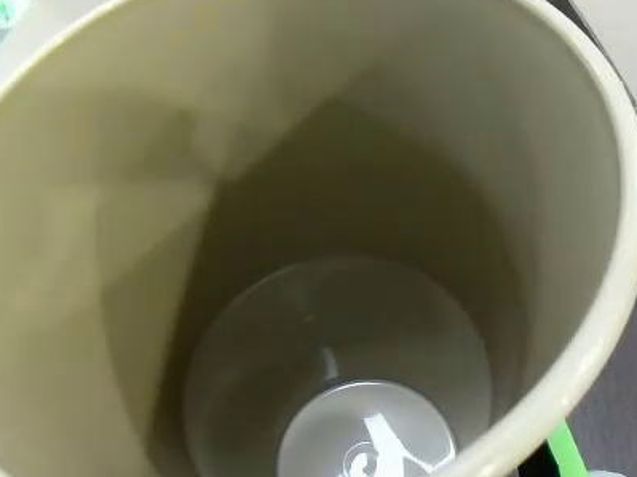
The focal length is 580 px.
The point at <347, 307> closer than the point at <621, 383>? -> yes
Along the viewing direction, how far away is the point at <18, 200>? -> In this image, the depth of the point at <18, 200> is roughly 8.8 centimeters.
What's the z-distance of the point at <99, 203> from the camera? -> The point at <99, 203> sits 10.7 centimeters from the camera.
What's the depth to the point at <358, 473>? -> The range from the camera to the point at <358, 473> is 15.1 centimeters.
